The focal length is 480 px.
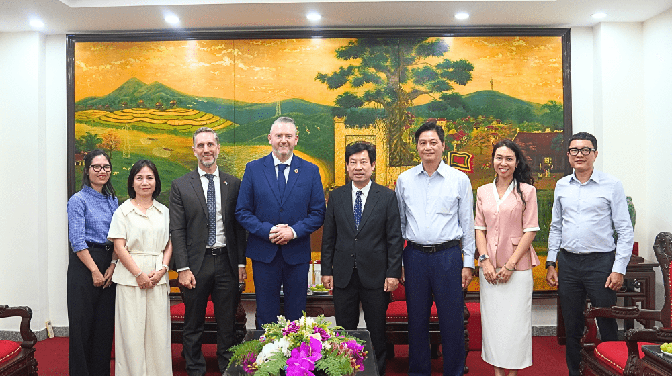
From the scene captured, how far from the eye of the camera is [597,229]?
3594mm

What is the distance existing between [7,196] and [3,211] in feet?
0.57

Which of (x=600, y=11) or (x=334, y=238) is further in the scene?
(x=600, y=11)

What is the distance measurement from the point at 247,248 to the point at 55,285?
9.79 feet

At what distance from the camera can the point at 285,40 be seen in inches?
207

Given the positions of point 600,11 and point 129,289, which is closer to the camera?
point 129,289

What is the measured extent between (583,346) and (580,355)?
361 millimetres

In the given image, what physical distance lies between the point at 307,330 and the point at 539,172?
12.6 feet

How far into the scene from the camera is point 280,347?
7.24 ft

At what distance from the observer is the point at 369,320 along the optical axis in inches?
141

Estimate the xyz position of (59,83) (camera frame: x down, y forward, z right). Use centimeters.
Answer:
(-117, 541, -308)

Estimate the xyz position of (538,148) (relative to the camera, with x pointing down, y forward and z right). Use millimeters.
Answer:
(-430, 5215, 2179)

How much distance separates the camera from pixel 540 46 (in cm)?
521

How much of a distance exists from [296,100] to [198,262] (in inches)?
90.0

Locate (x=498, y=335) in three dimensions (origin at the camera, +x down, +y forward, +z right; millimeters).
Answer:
(1035, 3402, 1143)

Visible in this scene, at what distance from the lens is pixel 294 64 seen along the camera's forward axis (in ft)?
17.2

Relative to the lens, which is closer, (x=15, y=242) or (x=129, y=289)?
(x=129, y=289)

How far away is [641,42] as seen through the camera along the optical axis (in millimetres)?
5070

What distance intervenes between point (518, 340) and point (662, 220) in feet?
8.20

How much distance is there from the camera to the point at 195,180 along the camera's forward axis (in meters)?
3.77

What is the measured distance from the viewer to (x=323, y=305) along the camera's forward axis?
14.1 feet
